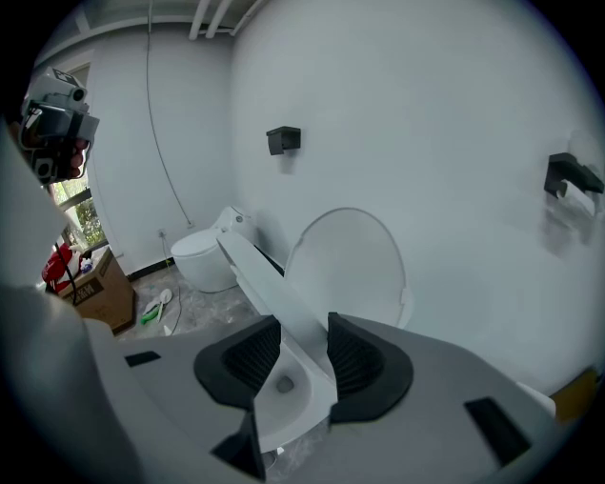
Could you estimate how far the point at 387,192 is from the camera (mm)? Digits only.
436

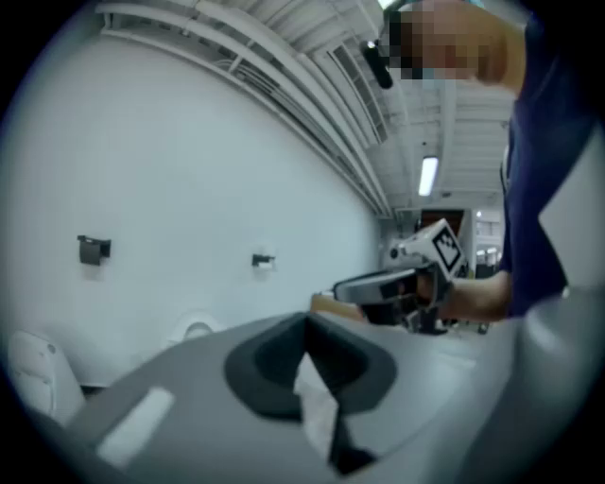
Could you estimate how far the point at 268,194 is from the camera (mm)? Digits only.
1183

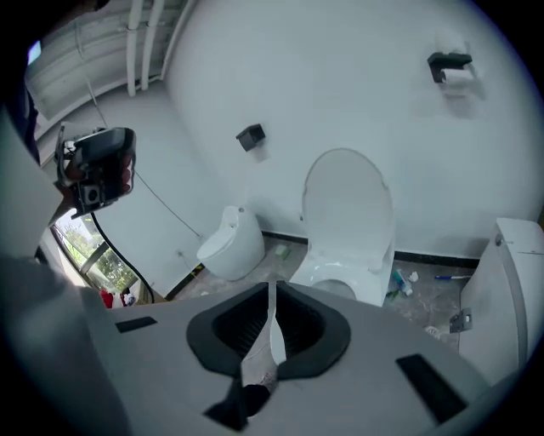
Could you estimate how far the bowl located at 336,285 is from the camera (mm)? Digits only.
488

